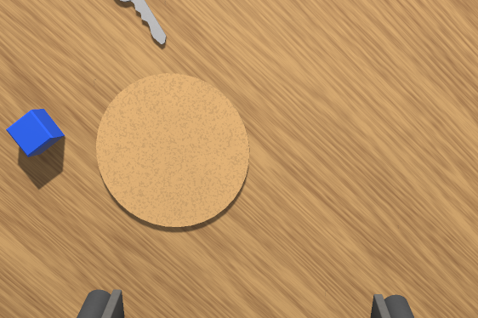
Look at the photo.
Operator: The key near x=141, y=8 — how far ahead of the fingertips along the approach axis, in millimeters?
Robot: About 228 millimeters.
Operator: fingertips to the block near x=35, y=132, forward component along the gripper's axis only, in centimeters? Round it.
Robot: 19 centimeters or so.
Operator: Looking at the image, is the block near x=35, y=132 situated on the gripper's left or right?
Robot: That's left.
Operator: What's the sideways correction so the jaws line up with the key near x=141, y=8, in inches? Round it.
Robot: 3 inches left to line up with the key near x=141, y=8.
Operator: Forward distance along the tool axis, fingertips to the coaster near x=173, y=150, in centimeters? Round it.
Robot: I'd say 21 centimeters.
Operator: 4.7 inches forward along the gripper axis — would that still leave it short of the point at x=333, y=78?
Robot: Yes
